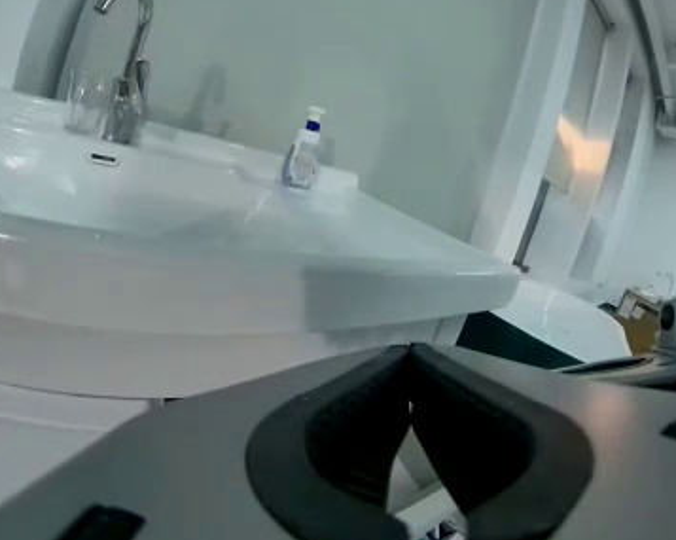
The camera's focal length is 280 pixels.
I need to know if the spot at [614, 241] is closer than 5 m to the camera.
Yep

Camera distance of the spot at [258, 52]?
59.8 cm

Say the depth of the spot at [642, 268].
220.8 cm

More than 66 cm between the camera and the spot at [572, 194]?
Yep

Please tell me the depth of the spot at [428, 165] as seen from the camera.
96.1 cm

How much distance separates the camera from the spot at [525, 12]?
78.3 cm

